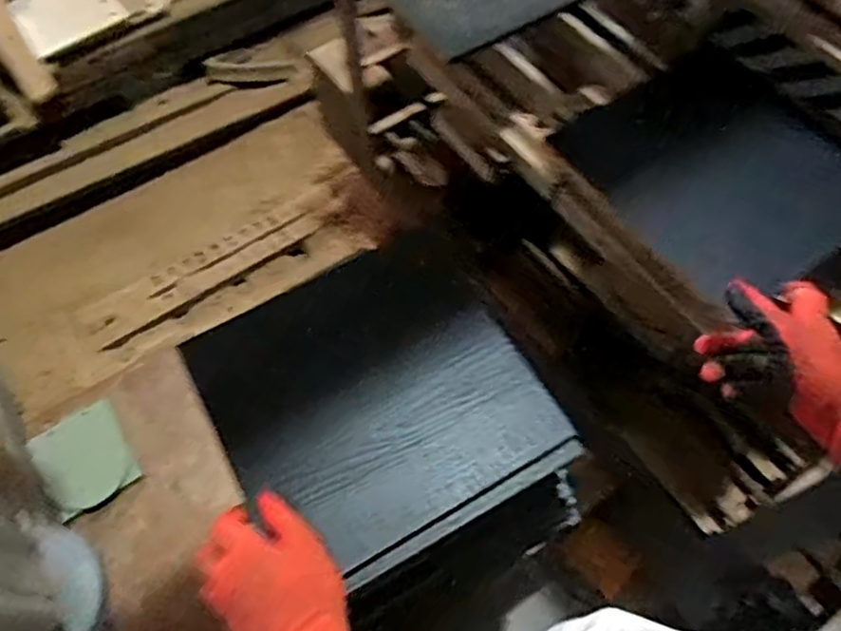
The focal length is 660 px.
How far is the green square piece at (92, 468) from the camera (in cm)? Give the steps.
Edge pixels: (44, 483), (127, 441)
Real size ≈ 16.5 cm
Size in pixels = √((127 − 44)² + (483 − 441)²) = 93 px
Depth = focal length × real size / size in pixels = 660 × 16.5 / 93 = 117.1 cm
